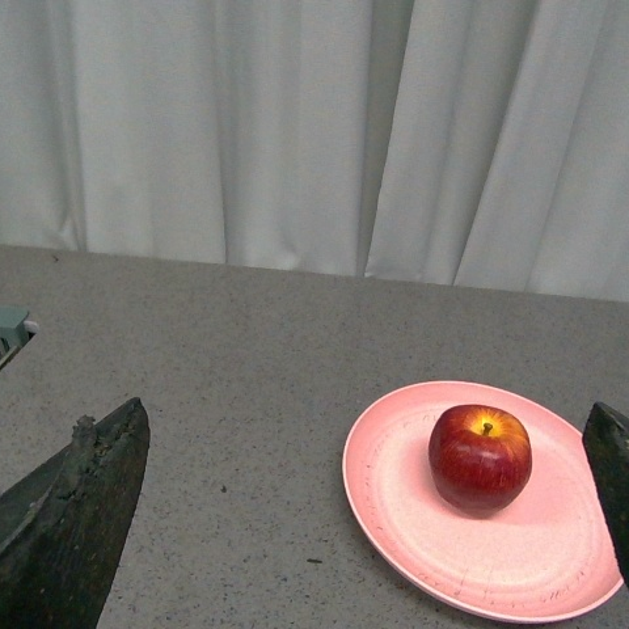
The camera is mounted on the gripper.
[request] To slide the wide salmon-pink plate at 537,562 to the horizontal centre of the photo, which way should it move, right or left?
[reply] Left
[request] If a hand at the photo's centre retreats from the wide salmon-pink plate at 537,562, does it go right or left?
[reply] Left
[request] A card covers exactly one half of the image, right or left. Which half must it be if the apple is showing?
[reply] Left
